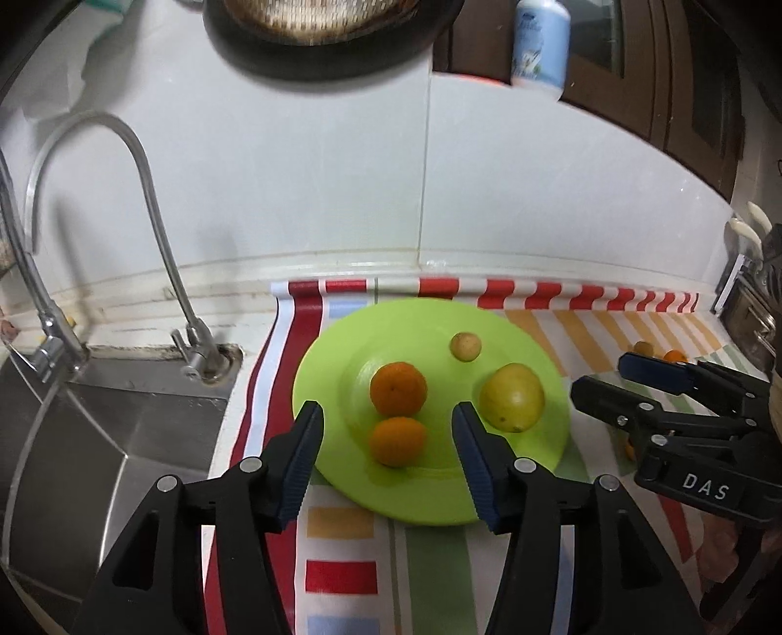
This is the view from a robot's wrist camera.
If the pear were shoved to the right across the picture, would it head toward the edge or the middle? The edge
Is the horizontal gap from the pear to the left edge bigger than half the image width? Yes
